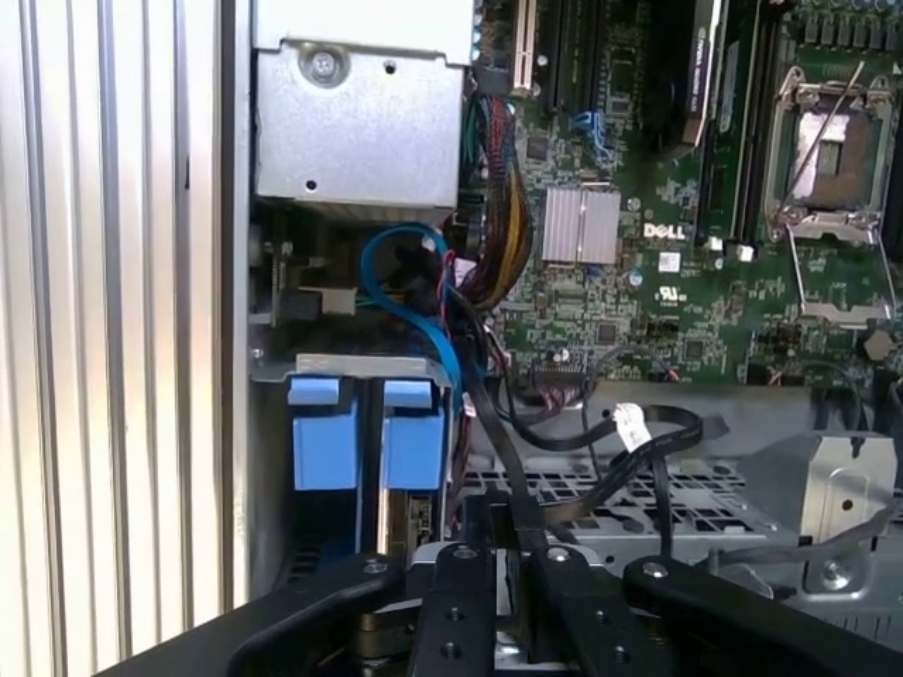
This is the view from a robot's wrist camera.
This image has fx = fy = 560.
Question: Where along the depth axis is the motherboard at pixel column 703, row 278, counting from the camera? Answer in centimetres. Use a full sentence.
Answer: The motherboard at pixel column 703, row 278 is at a depth of 33.9 centimetres.

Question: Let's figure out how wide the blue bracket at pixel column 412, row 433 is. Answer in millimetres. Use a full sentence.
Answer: The width across the blue bracket at pixel column 412, row 433 works out to 21 millimetres.

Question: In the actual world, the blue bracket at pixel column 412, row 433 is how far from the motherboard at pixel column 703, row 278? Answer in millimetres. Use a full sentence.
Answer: The actual distance between the blue bracket at pixel column 412, row 433 and the motherboard at pixel column 703, row 278 is close to 232 millimetres.

